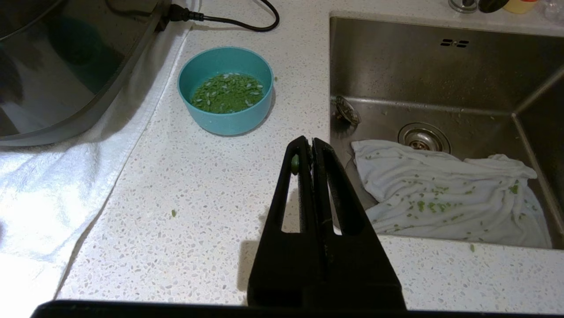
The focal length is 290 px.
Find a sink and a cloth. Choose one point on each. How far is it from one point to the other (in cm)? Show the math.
Sink: at (440, 88), depth ~ 56.1 cm
Cloth: at (449, 194), depth ~ 48.8 cm
Gap across the image ~ 20.2 cm
Depth gap = 56.1 - 48.8 = 7.3 cm
Distance = sqrt(gap across the image**2 + depth gap**2) = sqrt(20.2**2 + 7.3**2) = 21.5 cm
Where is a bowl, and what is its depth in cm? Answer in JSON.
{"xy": [226, 90], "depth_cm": 35.1}
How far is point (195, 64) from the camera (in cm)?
33.3
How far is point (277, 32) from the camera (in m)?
0.427
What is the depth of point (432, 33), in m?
0.478
